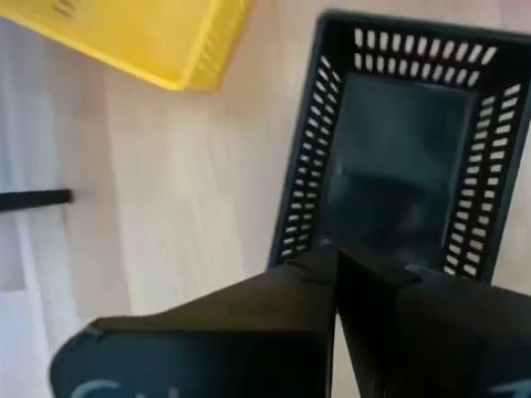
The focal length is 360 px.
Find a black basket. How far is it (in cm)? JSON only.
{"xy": [420, 88], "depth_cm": 22.7}
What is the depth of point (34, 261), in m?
0.283
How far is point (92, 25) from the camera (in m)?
0.265
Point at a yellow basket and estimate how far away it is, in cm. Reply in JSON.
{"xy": [164, 39], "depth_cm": 25.7}
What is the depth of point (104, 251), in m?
0.272
